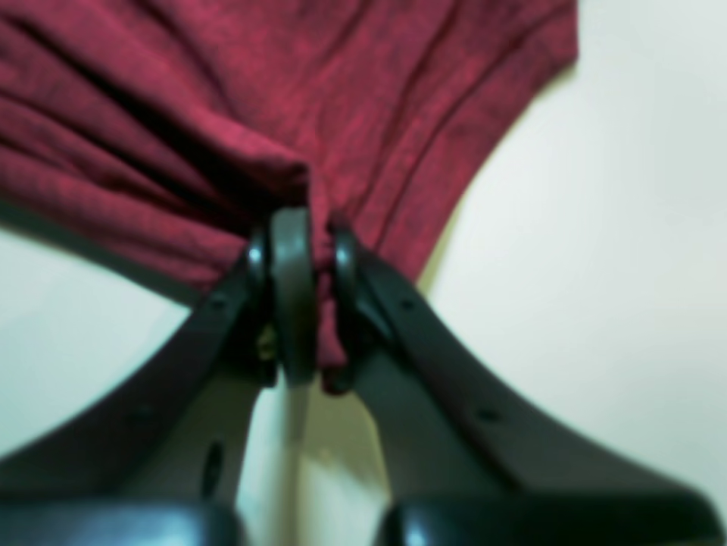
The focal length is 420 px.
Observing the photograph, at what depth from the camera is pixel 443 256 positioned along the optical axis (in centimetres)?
13.2

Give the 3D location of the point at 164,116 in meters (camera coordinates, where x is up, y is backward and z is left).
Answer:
(0.045, -0.114, 0.057)

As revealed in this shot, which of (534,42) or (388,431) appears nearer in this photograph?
(388,431)

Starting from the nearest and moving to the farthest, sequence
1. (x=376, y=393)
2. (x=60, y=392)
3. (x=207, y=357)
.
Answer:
(x=207, y=357), (x=376, y=393), (x=60, y=392)

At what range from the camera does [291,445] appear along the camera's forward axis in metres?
0.122

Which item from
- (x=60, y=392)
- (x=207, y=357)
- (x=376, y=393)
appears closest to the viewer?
(x=207, y=357)

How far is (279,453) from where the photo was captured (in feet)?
0.397

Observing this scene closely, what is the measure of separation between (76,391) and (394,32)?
0.491ft

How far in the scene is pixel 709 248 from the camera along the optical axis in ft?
0.504

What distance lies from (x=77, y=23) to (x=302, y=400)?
0.129m

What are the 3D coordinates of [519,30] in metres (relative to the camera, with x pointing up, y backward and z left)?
(0.081, -0.145, -0.051)

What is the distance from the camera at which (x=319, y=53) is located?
0.133 m

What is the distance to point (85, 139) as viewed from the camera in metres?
0.115

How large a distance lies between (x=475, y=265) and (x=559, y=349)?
1.49 inches

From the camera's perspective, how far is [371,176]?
0.422ft

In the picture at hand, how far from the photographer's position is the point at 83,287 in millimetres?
120

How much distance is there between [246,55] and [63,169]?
0.213ft

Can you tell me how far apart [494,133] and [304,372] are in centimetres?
9.6

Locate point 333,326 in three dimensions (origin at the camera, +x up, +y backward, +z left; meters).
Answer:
(-0.013, -0.101, 0.008)

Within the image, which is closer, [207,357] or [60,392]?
[207,357]

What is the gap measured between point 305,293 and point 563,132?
108 mm

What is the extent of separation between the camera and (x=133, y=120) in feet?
0.379
